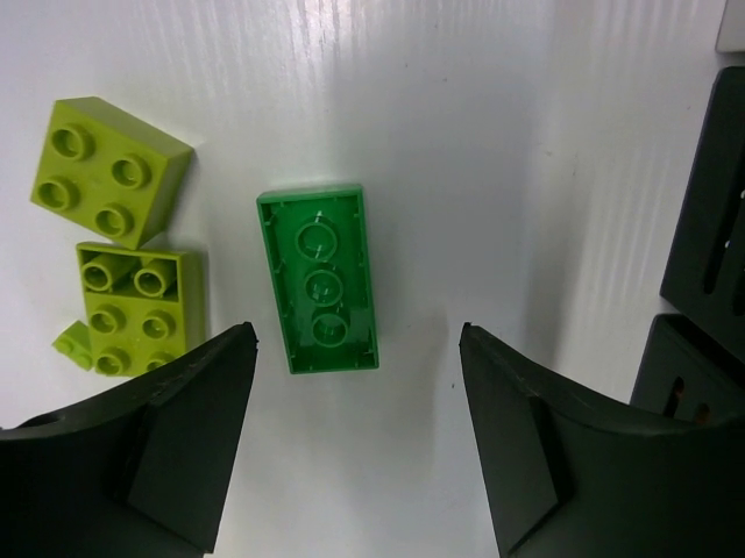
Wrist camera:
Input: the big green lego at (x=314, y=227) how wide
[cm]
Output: Around 3.1 cm across.
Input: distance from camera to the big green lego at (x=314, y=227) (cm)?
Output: Estimated at 14.3 cm.
